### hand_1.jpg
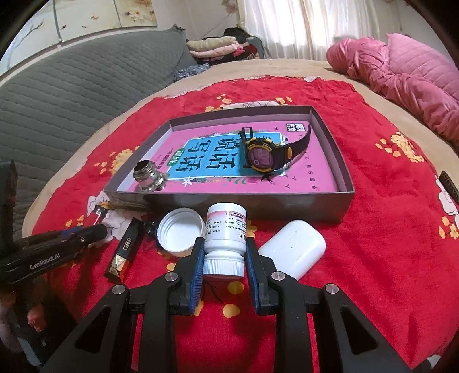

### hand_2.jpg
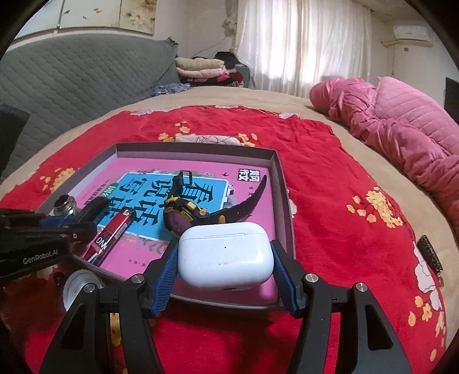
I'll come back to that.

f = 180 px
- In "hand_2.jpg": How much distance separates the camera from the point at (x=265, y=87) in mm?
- 2272mm
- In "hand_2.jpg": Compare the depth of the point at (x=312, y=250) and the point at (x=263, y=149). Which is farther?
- The point at (x=263, y=149)
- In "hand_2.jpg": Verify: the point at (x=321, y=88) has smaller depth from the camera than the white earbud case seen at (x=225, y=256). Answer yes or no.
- No
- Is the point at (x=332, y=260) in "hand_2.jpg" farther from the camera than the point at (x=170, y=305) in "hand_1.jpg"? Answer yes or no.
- Yes
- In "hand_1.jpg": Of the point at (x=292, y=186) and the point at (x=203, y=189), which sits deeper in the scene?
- The point at (x=203, y=189)
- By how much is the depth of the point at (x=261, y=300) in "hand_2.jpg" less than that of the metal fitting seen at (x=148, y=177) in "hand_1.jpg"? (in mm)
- 104mm
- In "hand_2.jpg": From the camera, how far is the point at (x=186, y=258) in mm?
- 94mm
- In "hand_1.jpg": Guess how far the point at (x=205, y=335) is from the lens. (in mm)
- 101mm
